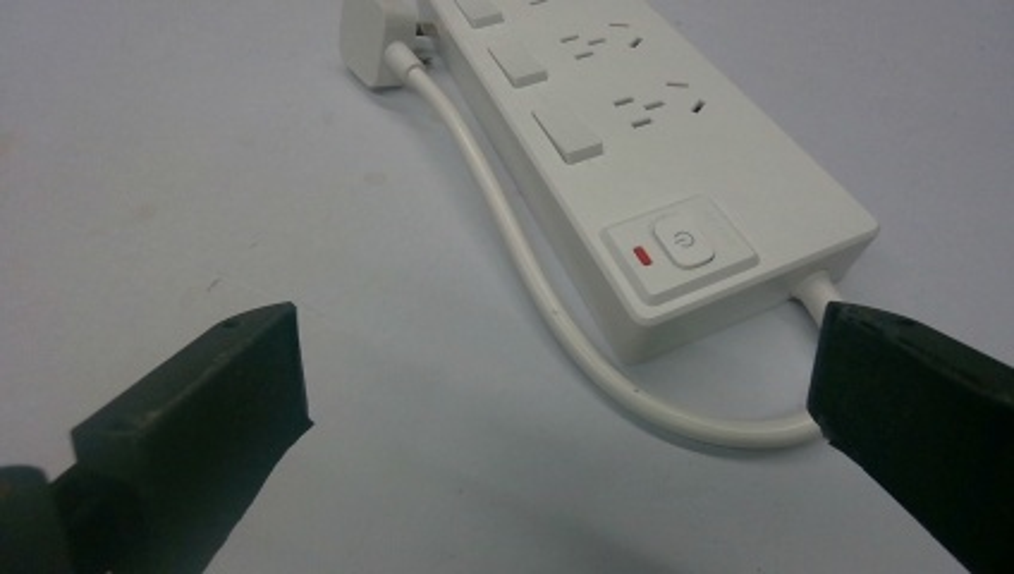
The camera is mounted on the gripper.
Operator: I need the length of the power button seen at (680,237).
Robot: 1.8 centimeters.
Operator: So how far is the power button seen at (680,237) from the plug seen at (364,29)?
Robot: 16.1 centimeters.
Operator: What is the distance between the camera and the plug seen at (364,29)?
Robot: 22.0 centimeters.
